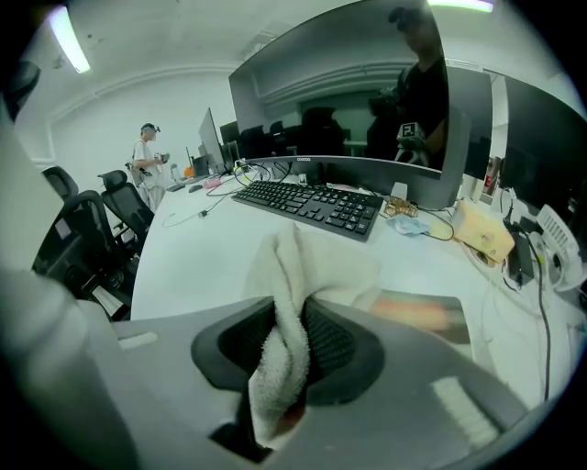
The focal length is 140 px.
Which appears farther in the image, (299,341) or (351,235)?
(351,235)

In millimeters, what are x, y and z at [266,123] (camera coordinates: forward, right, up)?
(318, -74, 294)

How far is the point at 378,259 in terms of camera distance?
16.0 cm

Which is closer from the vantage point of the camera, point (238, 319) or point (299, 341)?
point (238, 319)

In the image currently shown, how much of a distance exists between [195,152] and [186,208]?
6.479 ft

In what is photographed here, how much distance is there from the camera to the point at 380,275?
141 mm

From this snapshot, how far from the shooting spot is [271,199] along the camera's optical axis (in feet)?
1.039

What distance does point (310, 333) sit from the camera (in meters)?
0.089

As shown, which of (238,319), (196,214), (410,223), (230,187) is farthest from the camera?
(230,187)

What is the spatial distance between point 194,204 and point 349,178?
0.526 m

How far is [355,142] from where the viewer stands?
0.216 m

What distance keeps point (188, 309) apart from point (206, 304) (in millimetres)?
27

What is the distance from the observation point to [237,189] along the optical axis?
49.1 cm

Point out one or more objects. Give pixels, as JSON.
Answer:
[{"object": "dark monitor", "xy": [348, 100]}]

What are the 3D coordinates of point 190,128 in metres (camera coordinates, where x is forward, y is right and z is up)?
(1.444, -1.501, 1.496)

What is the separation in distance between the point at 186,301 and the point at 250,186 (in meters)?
0.360

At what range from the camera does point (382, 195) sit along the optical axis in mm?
297

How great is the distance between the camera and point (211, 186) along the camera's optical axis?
0.616 m
